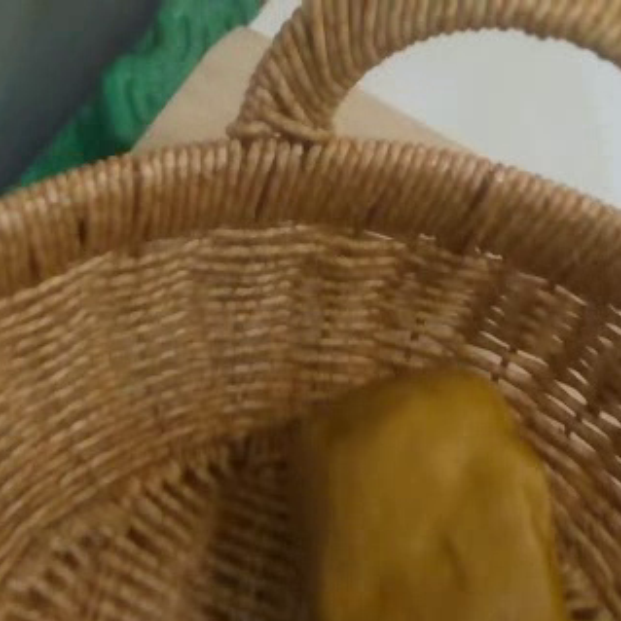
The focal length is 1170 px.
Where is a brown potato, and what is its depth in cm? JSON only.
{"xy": [437, 573], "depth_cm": 25.2}
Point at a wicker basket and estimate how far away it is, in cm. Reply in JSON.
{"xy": [0, 507], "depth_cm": 27.4}
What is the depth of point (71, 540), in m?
0.283
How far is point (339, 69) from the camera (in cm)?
25.0
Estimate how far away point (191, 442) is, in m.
0.293
